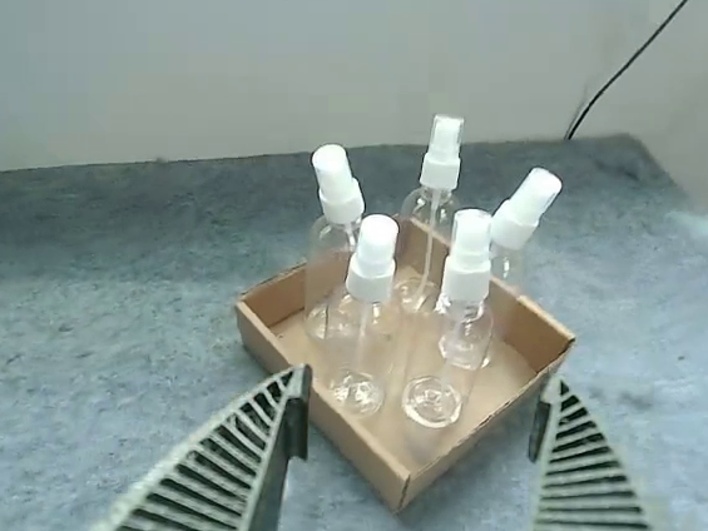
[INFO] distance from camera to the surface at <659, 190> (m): 0.541
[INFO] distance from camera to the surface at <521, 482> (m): 0.322
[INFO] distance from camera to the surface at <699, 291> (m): 0.447
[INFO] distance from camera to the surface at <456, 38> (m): 0.495
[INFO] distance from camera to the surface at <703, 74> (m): 0.576
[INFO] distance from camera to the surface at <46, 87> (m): 0.456
